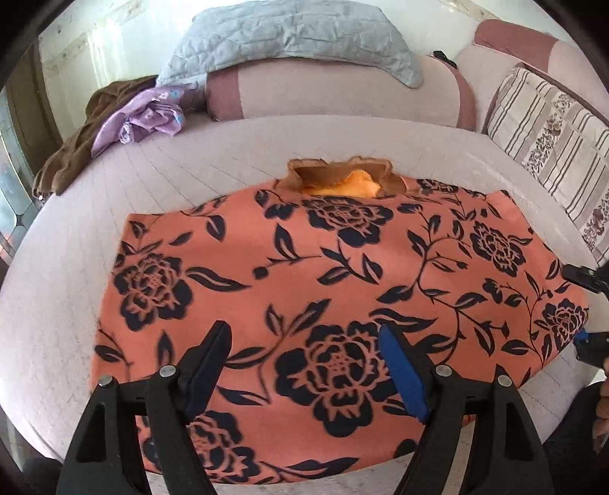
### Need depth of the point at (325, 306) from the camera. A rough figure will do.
157 millimetres

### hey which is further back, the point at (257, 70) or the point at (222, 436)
the point at (257, 70)

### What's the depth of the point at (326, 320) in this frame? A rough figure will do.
150 millimetres

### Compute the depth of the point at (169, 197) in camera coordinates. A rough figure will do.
282 millimetres

